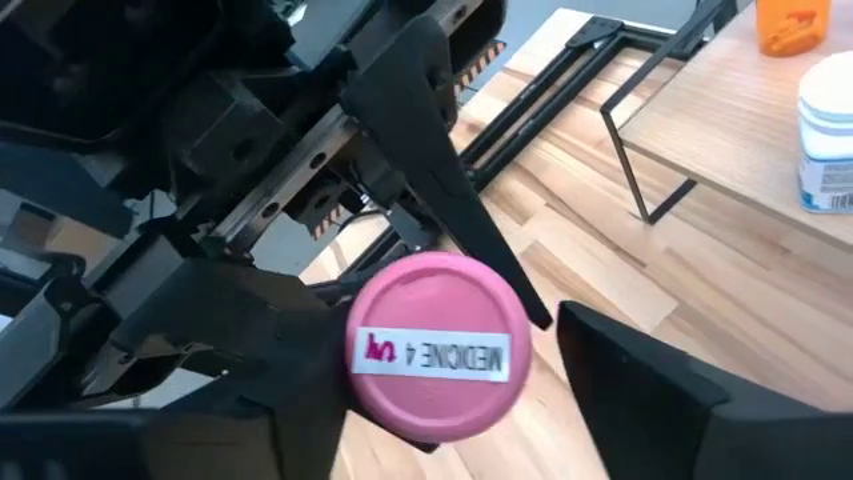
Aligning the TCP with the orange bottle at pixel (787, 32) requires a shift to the right.
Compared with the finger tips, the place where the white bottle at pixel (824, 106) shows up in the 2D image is higher.
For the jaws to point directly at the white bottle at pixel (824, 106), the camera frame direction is up.
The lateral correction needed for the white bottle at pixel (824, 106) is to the right.
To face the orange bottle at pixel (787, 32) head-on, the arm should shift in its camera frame up.
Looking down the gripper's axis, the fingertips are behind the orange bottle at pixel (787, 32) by 24.5cm.
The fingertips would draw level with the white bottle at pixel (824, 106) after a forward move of 12.2cm.
